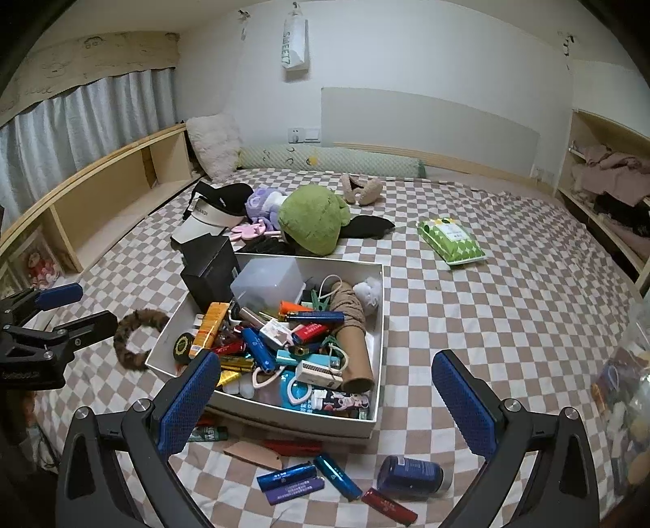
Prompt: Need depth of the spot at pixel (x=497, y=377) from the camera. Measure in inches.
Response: Roughly 13.5 in.

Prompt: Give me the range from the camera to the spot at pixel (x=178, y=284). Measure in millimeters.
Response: Roughly 543 mm.

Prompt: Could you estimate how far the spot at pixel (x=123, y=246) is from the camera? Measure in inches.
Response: Roughly 24.6 in.

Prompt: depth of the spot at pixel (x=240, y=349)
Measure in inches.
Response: Roughly 12.0 in.

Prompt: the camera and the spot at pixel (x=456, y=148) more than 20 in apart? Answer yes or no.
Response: Yes.

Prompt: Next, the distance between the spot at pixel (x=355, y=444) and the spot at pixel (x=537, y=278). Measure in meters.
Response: Roughly 0.641 m.

